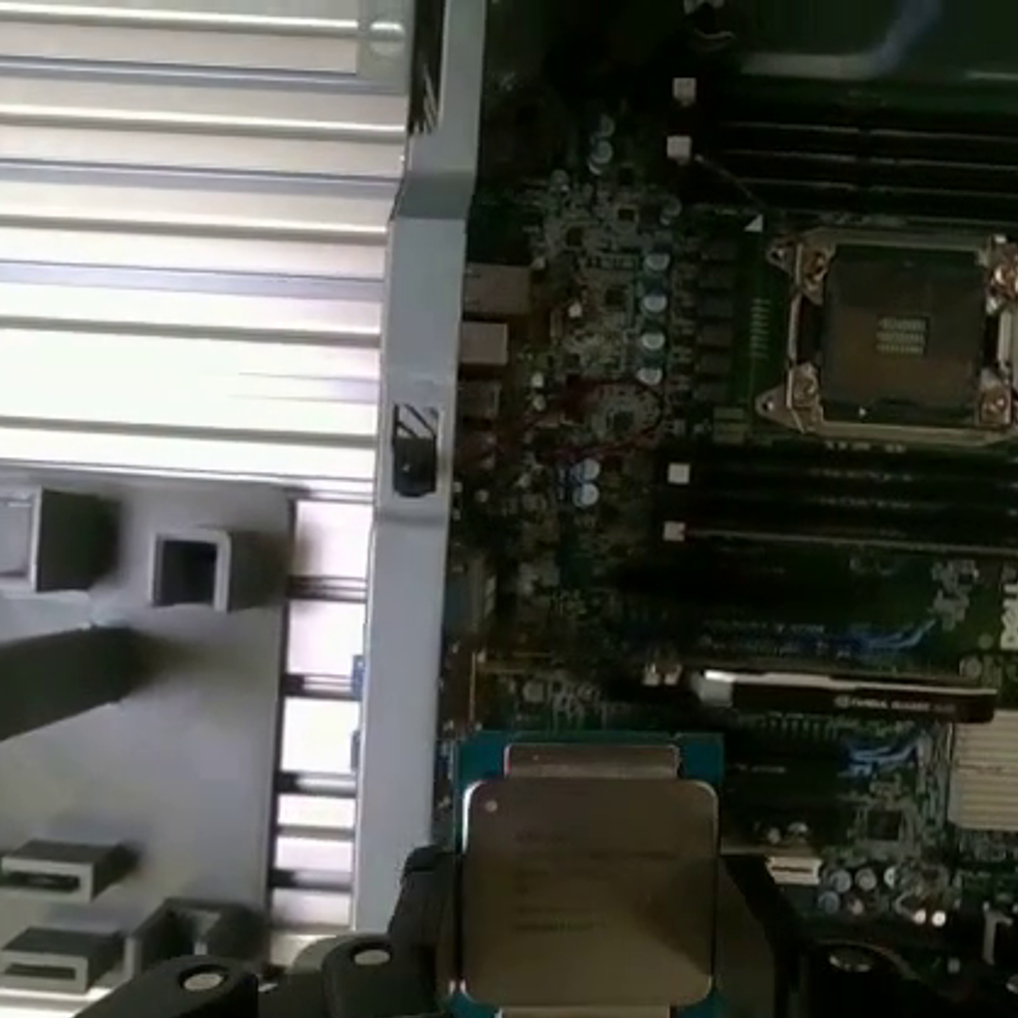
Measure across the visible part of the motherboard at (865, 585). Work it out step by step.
Real span ≈ 30.6 cm
Edges: (844, 916), (897, 87)
Span in pixels = sqrt((897 - 844)^2 + (916 - 87)^2) = 831 px
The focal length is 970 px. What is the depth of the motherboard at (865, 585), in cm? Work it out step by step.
Depth = focal length * real span / span in pixels = 970 * 30.6 / 831 = 35.7 cm
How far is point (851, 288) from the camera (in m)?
0.350
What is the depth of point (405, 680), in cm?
21.1
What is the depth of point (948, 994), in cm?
10.6
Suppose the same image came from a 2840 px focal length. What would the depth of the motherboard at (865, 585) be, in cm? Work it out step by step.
Depth = focal length * real span / span in pixels = 2840 * 30.6 / 831 = 104.6 cm
